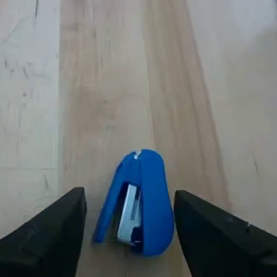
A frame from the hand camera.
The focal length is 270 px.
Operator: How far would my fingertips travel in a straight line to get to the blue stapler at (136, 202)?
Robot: 0.004 m
